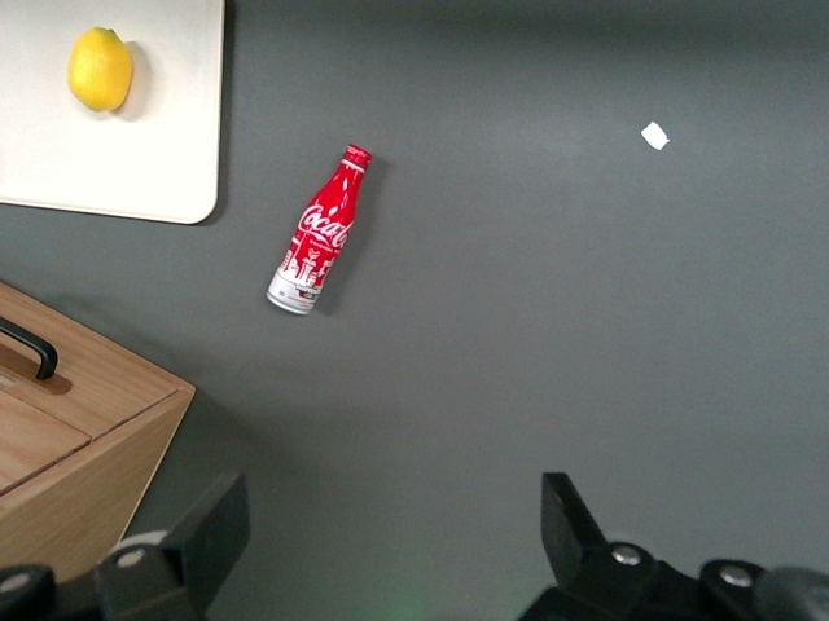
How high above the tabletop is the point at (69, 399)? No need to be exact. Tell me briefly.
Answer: It's 6 inches up.
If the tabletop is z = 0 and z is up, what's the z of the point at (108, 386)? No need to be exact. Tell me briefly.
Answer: It's 4 inches up.
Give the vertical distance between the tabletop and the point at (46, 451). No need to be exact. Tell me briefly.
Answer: Its height is 8 inches.
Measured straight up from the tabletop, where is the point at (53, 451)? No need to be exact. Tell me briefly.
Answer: Its height is 8 inches.
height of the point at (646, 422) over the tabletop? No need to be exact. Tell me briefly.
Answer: Its height is 0 inches.
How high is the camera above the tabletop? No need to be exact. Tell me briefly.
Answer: The camera is at 22 inches.
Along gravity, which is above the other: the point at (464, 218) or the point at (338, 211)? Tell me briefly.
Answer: The point at (338, 211) is higher.
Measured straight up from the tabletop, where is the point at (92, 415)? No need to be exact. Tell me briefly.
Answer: Its height is 6 inches.
